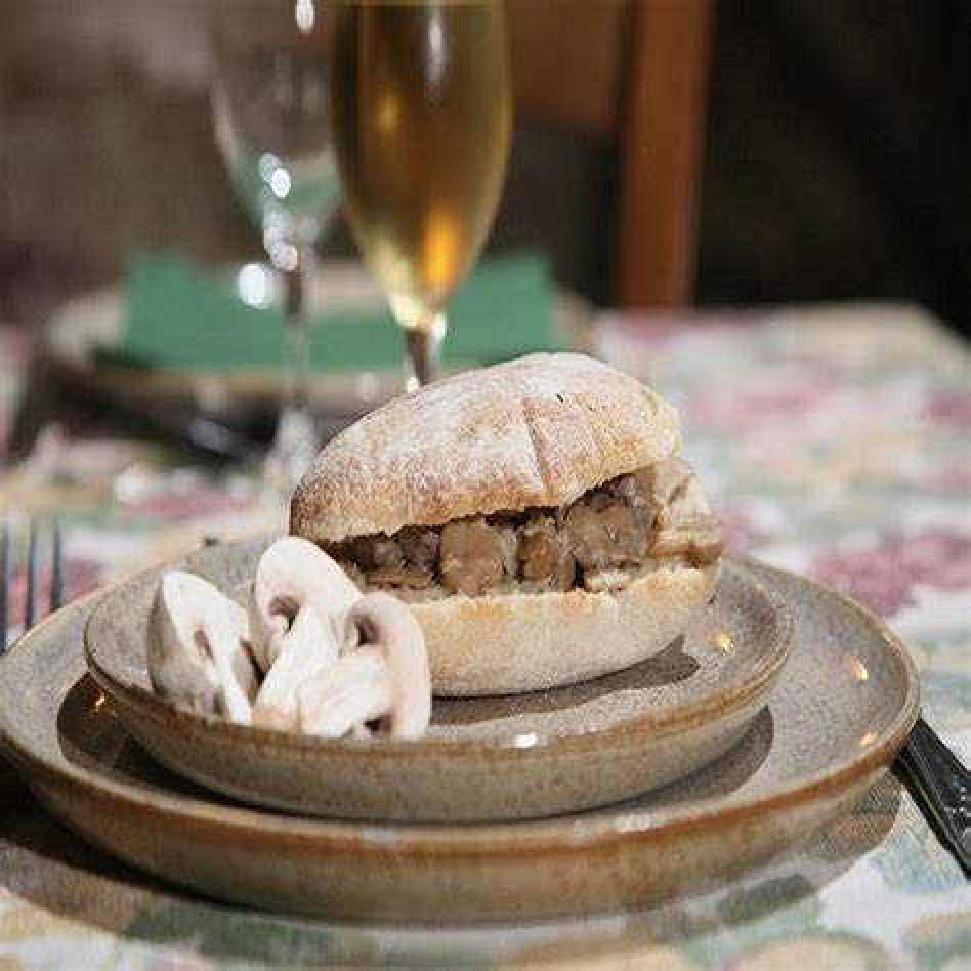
What's the span of the green napkin at pixel 341,334 along its longest direction? Report lengths in mm.
My estimate is 200 millimeters.
I'd like the distance from the camera to the green napkin at pixel 341,334. Report lengths in mm.
The depth is 1324 millimeters.
how wide would u say the sandwich at pixel 521,523 is
Report lengths in mm.
118 millimeters or so.
In this picture, how far from the camera is the stoneware plate at pixel 468,732? Report lengths in mm.
The depth is 763 millimeters.
What's the camera depth reading for the sandwich at pixel 521,523? Report lengths in mm.
About 790 millimeters.
Report the depth value at the sliced mushroom at pixel 199,648. Report lengths in mm.
I'd say 737 millimeters.
